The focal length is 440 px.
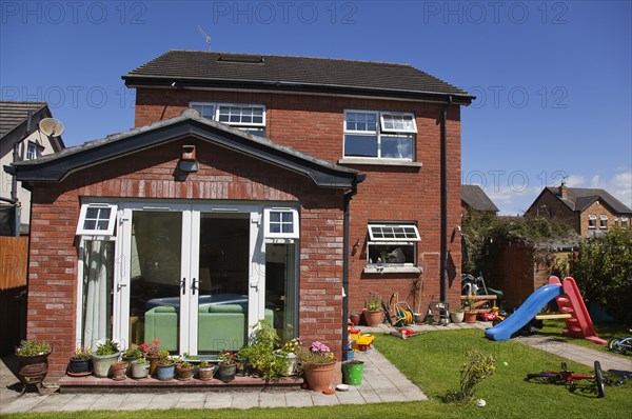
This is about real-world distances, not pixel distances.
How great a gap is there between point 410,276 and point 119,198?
827 cm

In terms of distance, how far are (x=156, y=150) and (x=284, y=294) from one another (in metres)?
2.99

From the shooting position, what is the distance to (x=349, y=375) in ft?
22.1

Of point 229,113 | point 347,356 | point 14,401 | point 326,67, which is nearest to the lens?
point 14,401

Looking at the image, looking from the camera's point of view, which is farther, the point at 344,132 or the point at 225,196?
the point at 344,132

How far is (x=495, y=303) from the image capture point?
535 inches

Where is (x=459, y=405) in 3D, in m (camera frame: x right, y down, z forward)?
(1.93, 2.64, 5.87)

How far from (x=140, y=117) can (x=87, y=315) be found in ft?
22.2

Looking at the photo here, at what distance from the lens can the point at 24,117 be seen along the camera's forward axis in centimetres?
1661

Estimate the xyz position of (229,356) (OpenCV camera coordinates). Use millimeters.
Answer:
(-1284, 2171, 6461)

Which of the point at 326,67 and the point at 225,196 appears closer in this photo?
the point at 225,196

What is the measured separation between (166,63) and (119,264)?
872 centimetres

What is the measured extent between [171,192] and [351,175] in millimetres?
2764

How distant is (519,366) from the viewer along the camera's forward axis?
26.2ft

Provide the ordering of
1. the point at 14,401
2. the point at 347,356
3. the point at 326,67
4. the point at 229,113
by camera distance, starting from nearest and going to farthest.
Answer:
the point at 14,401 < the point at 347,356 < the point at 229,113 < the point at 326,67

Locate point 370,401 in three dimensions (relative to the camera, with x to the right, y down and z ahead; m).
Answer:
(0.75, 2.66, 6.05)

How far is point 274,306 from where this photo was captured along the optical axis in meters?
6.87

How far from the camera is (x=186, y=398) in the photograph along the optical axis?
5953mm

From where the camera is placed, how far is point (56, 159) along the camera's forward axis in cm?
627

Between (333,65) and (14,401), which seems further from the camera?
(333,65)

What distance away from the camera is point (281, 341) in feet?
22.5

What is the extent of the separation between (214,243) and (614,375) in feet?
23.0

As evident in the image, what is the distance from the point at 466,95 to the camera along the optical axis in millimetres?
12805
